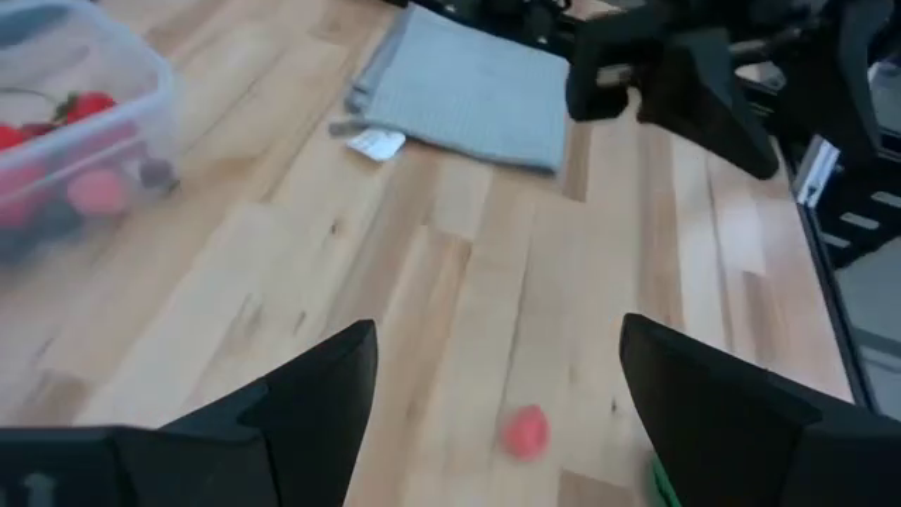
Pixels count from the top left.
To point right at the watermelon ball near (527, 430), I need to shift 3 cm to the right and 13 cm down.
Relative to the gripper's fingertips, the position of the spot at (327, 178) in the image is higher.
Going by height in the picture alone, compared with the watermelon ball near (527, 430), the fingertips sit higher.
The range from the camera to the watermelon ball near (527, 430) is 27 cm.
